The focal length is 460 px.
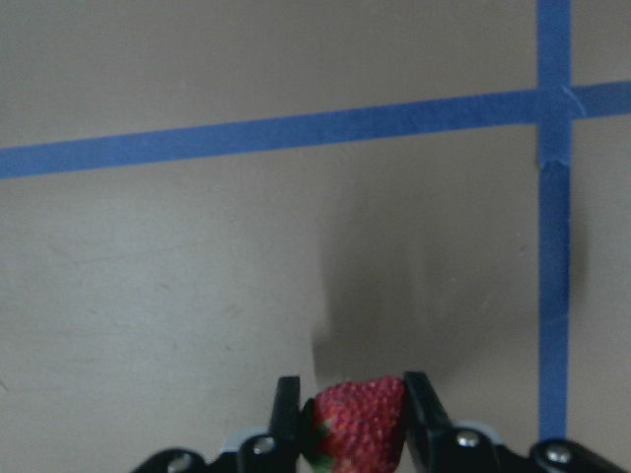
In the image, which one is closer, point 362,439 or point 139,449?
point 362,439

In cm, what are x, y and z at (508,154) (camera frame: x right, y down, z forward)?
(6.1, -2.7, 14.6)

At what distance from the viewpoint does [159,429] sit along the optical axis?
0.581 feet

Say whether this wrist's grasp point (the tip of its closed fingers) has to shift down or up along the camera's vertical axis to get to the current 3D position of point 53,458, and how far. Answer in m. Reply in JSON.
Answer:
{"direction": "down", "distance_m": 0.031}

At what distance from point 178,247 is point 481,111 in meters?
0.110

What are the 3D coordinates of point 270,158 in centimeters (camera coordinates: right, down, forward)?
(-1.5, -2.6, 15.1)

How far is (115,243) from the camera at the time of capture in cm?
16.1

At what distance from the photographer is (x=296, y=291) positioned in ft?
0.528

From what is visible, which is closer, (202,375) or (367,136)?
(367,136)

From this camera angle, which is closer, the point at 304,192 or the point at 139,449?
the point at 304,192

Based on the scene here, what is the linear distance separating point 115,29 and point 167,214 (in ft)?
0.200

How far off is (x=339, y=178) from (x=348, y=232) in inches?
0.72

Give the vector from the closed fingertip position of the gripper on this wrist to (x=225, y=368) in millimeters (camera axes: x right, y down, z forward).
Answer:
(-46, -10, 9)

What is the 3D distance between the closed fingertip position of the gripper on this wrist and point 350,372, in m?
0.011

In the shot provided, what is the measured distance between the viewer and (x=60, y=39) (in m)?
0.147

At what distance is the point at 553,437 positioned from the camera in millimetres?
169

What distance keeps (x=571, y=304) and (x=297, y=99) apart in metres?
0.115

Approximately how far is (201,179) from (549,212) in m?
0.115

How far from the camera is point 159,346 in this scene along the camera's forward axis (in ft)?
0.554

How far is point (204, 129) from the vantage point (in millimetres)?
150

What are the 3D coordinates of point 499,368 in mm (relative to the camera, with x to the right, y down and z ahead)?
(65, 46, 162)

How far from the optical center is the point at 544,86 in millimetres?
140

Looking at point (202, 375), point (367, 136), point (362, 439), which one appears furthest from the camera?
point (202, 375)

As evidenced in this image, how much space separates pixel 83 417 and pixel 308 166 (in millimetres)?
132

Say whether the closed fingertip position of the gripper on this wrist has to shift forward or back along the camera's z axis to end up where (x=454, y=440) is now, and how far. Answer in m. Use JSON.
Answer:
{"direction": "back", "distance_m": 0.048}

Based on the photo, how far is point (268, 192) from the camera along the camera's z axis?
15.4 cm

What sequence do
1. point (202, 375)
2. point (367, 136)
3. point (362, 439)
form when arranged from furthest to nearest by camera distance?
point (202, 375)
point (367, 136)
point (362, 439)
